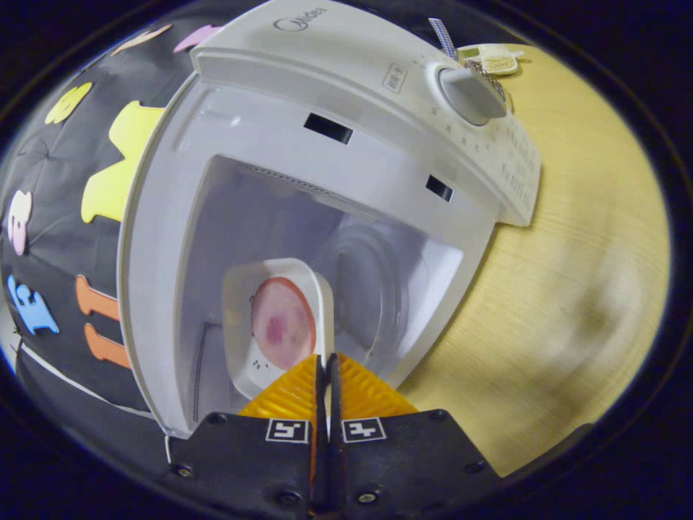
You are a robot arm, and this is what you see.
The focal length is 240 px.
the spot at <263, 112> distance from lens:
74 millimetres.
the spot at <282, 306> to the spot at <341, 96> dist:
155 millimetres.
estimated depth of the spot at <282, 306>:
165 millimetres.
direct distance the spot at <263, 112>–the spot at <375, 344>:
227 millimetres.
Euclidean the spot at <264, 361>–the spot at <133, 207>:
175 millimetres.
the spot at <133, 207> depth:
62 millimetres.
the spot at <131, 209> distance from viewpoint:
61 millimetres.
